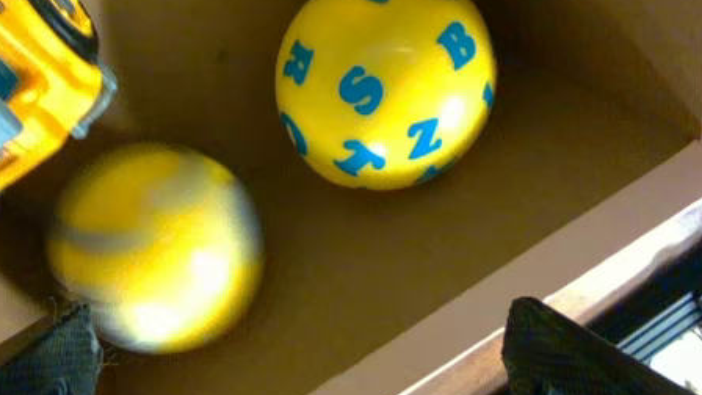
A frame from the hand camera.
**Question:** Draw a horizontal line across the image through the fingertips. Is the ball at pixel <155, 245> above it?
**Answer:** yes

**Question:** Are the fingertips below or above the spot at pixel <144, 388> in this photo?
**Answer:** above

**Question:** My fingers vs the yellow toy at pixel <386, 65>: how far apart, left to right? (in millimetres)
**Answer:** 21 mm right

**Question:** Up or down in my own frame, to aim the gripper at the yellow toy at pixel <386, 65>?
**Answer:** up

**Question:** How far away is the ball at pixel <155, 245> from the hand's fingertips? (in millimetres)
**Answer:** 55 mm

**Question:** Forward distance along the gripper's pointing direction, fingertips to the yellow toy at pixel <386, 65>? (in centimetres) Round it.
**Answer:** 5 cm

